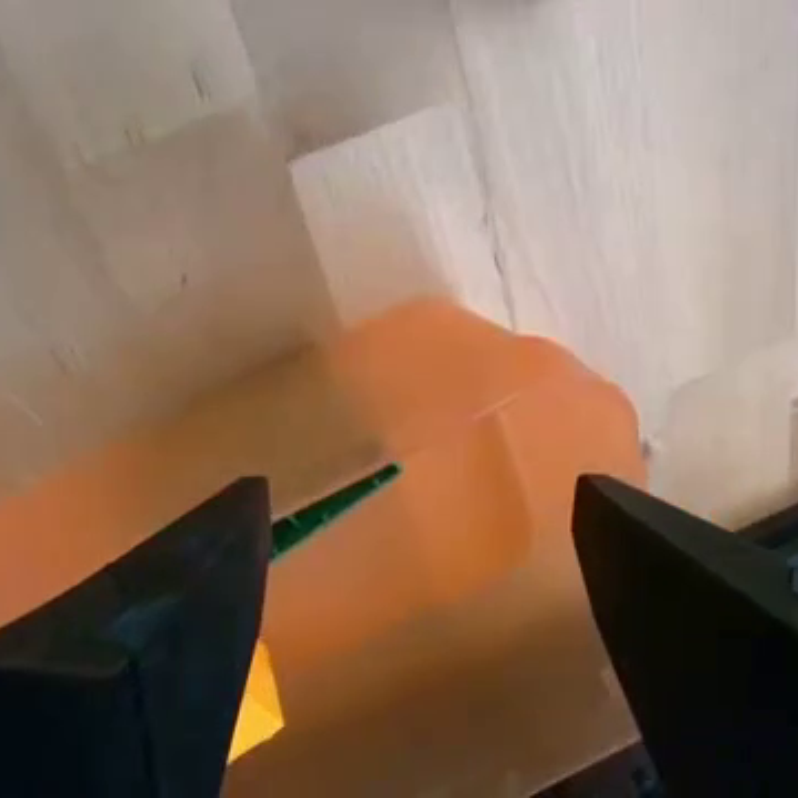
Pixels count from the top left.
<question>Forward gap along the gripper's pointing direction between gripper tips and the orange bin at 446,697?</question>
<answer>10.2 cm.</answer>
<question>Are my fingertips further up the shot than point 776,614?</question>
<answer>Yes.</answer>
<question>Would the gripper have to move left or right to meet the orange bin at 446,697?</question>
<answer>Right.</answer>
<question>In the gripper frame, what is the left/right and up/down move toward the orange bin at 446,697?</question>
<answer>Right 1.9 cm / down 12.9 cm.</answer>
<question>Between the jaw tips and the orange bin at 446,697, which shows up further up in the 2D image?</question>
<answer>The jaw tips.</answer>
